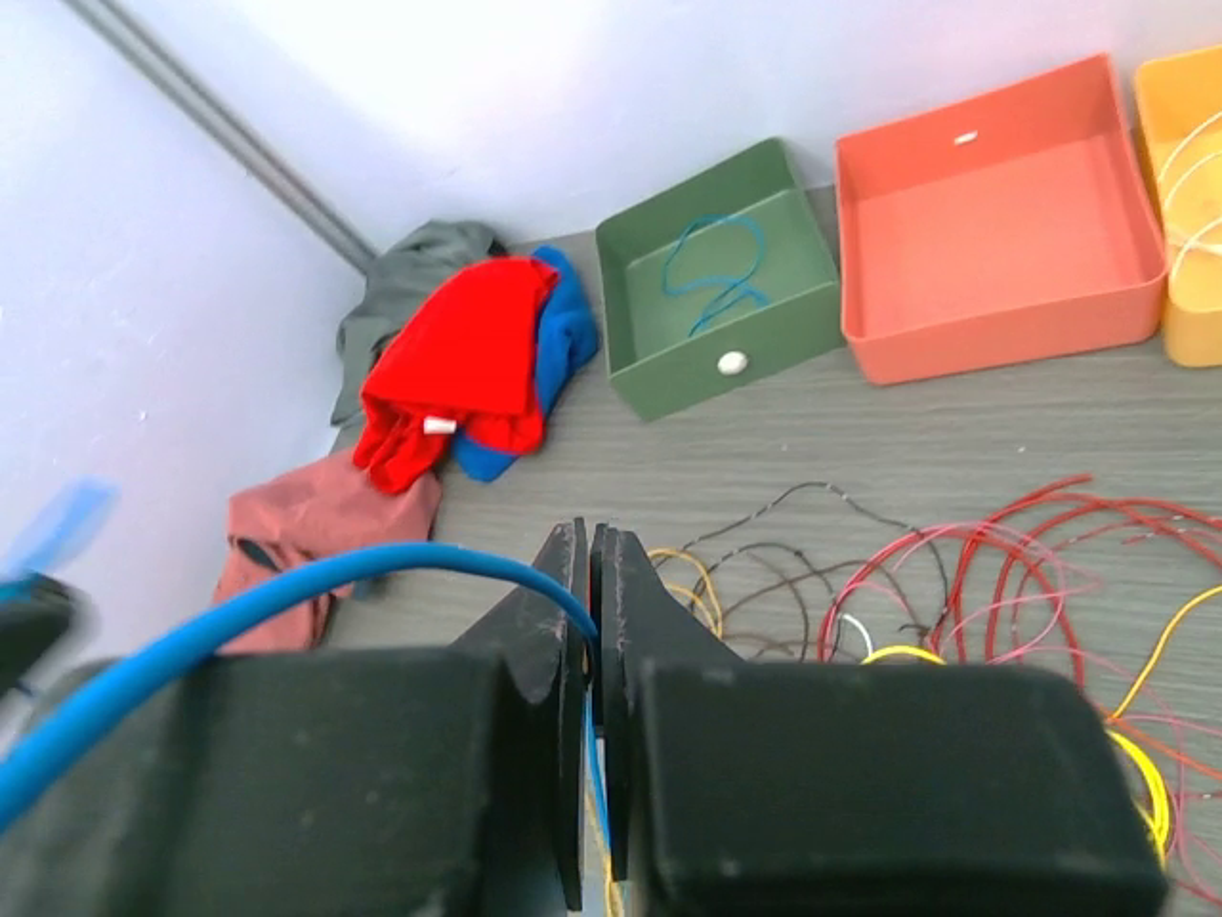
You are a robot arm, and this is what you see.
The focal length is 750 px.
Question: I'd like to know the width of the green tray at [663, 371]. Use inches. Answer in JSON.
Answer: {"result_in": 7.7}

Question: Distance of the orange tray at [1003, 243] from the lens, in inches? Answer in JSON.
Answer: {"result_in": 21.2}

Question: need distance the green tray at [663, 371] to the yellow bin at [1177, 86]
Use inches. Answer in JSON.
Answer: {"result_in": 15.1}

